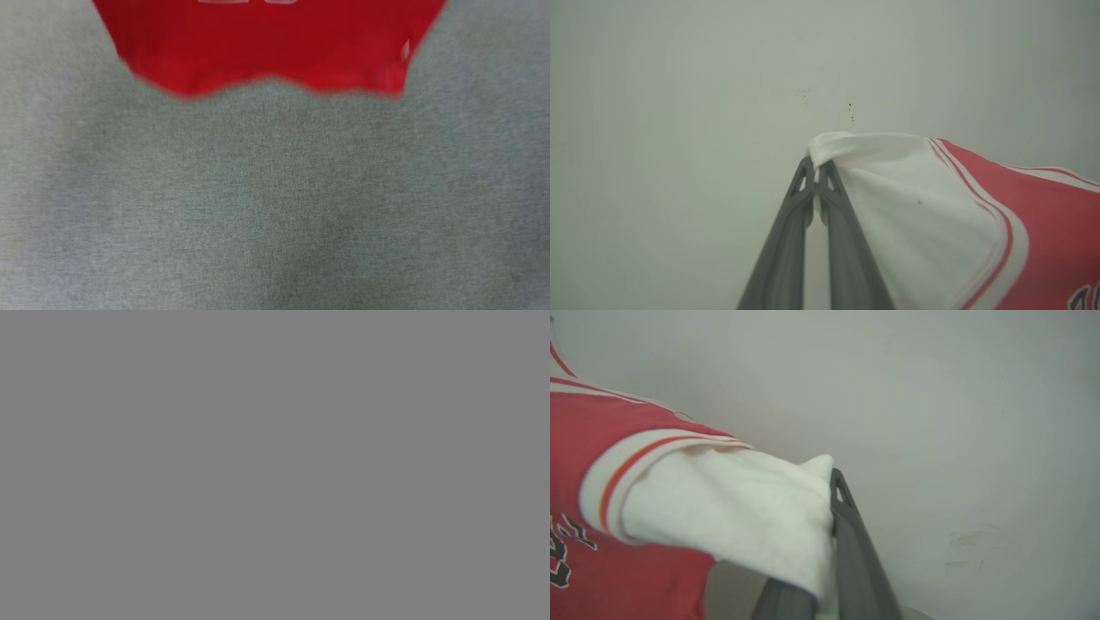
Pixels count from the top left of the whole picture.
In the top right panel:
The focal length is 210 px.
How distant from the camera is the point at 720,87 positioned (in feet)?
1.486

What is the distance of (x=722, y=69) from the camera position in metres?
0.453

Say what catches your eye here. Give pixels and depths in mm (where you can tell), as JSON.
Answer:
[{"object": "garment", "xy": [1053, 224]}, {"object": "white sleeve", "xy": [915, 206]}, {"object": "plain pale wall", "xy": [678, 108], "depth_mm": 402}]
